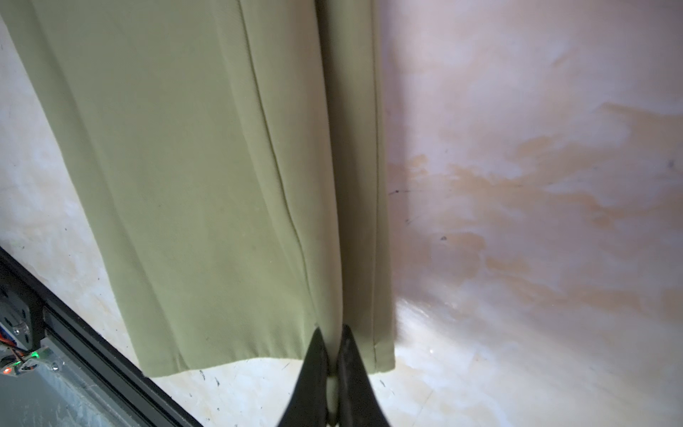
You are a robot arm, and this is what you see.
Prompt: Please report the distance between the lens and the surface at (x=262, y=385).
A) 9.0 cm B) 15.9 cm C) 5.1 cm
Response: B)

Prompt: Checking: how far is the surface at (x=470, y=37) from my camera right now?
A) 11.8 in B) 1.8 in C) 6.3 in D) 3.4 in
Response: D)

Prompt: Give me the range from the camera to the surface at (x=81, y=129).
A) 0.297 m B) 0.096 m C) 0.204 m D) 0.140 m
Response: D)

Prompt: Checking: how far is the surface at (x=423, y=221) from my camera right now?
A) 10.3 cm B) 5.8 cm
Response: A)

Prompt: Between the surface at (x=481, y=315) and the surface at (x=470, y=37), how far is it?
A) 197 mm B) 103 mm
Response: B)

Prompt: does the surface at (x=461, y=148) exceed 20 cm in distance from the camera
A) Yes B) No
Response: B)

